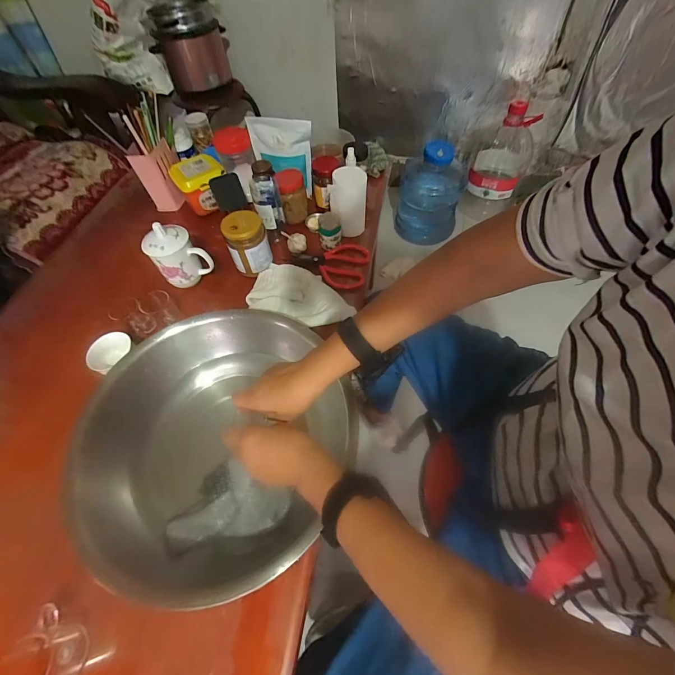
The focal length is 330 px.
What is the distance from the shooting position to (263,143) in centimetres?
74.1

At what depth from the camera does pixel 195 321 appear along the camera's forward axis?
53.5 cm

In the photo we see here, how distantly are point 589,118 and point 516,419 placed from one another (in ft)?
4.864

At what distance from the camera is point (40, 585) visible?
17.29 inches

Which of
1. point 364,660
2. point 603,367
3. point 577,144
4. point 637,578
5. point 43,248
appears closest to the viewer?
point 637,578

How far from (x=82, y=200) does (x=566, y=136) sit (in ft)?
5.956

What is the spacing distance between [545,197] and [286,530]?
46.7cm

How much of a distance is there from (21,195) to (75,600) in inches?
48.11

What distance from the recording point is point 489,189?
1334mm

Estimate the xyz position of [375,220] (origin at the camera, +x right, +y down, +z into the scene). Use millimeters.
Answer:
(91, -283, 795)

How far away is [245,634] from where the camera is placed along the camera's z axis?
0.407m

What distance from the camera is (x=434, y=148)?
3.848 ft

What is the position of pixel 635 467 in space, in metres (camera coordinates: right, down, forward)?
(0.190, 0.083, 0.210)

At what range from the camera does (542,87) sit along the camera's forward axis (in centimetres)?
121.6

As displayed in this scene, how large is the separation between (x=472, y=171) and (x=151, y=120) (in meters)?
1.219

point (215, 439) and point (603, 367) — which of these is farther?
point (215, 439)

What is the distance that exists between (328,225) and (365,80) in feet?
3.460

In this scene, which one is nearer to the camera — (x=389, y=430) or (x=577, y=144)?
(x=389, y=430)

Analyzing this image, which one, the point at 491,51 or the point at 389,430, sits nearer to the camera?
the point at 389,430

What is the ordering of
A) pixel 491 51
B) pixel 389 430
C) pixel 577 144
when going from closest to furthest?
pixel 389 430
pixel 491 51
pixel 577 144

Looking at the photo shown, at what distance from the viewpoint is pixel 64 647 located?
39.8 cm

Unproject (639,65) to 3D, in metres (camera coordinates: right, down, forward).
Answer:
(1.029, -0.928, 1.124)

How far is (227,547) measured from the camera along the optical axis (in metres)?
0.424
